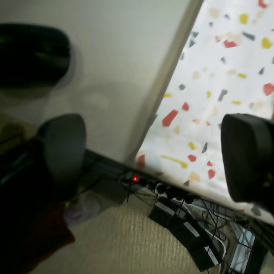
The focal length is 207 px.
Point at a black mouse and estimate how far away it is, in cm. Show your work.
Location: (20, 53)
Edge pixels: (19, 23), (19, 88)
Size in the image = 88 - 23 = 65 px
Real size ≈ 6.9 cm
Depth = focal length * real size / size in the image = 207 * 6.9 / 65 = 22.0 cm
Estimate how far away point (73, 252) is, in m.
1.011
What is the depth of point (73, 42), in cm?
24.0
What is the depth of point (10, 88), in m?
0.239
